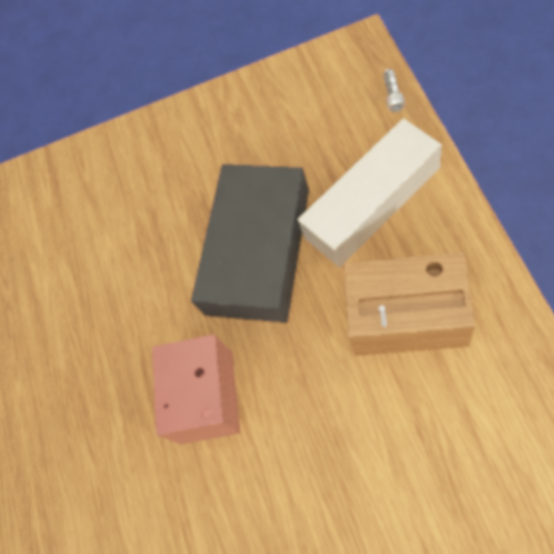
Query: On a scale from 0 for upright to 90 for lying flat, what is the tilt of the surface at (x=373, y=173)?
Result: Roughly 90 degrees.
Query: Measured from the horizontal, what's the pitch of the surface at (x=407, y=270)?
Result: Roughly 0 degrees.
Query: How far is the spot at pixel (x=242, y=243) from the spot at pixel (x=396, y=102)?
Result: Roughly 11.7 inches.
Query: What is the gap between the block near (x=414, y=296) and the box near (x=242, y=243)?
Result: Roughly 2.9 inches.
